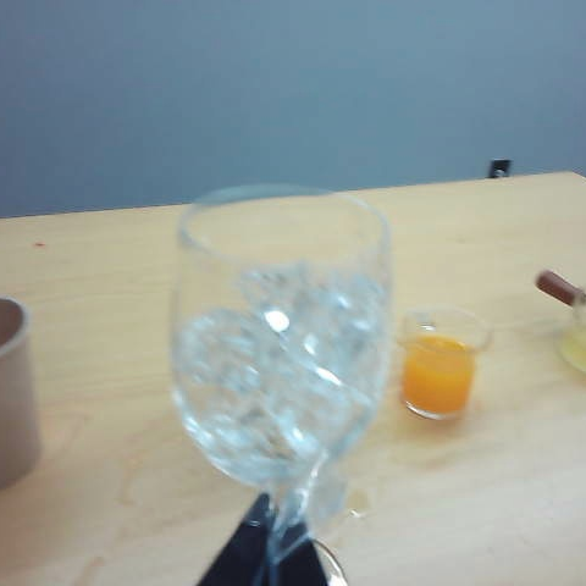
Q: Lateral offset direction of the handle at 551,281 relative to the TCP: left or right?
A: right
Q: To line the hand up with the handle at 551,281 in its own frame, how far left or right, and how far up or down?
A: right: 20.2cm; down: 14.8cm
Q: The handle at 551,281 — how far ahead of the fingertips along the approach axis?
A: 37.2cm
